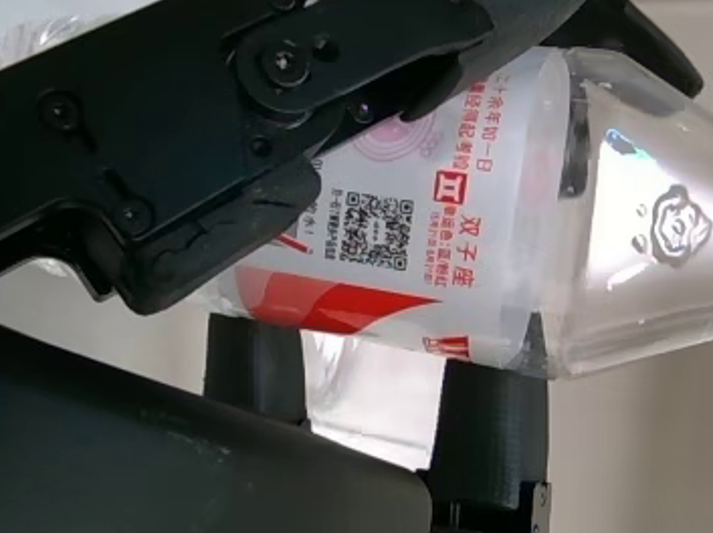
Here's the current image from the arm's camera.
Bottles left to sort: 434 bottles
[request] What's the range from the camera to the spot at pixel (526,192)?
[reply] 4.1 inches
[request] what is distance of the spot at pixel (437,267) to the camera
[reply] 4.3 inches
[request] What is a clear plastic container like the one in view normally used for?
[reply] Holding drinks
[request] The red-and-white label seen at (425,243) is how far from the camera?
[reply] 4.2 inches
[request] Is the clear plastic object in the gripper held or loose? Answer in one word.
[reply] Held
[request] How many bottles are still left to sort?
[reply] 434 bottles
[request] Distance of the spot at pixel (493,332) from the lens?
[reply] 4.4 inches
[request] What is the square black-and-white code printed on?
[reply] The bottle's label
